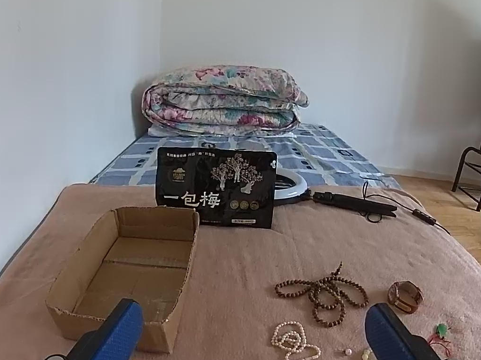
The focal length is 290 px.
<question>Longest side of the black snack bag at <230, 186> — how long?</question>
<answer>approx. 23.3 cm</answer>
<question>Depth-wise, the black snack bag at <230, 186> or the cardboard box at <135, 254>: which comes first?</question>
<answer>the cardboard box</answer>
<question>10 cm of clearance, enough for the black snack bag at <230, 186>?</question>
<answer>no</answer>
